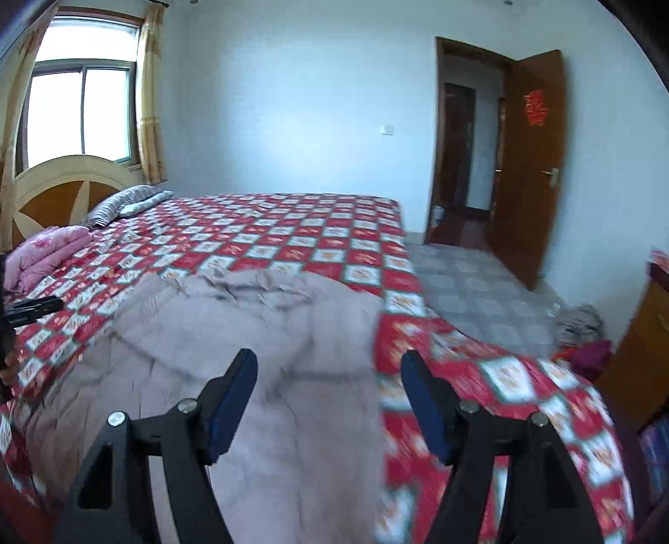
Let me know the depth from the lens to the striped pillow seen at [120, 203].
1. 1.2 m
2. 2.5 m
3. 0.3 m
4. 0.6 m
1
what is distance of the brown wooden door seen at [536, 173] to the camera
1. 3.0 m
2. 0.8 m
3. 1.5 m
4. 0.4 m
3
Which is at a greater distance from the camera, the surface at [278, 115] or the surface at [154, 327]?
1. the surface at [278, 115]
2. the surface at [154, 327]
1
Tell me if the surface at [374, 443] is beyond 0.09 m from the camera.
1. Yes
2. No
1
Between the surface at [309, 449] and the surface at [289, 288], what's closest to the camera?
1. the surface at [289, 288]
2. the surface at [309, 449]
2
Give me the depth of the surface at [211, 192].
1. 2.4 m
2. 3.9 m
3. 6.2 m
1
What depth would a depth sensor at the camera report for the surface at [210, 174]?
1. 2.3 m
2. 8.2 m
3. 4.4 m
1
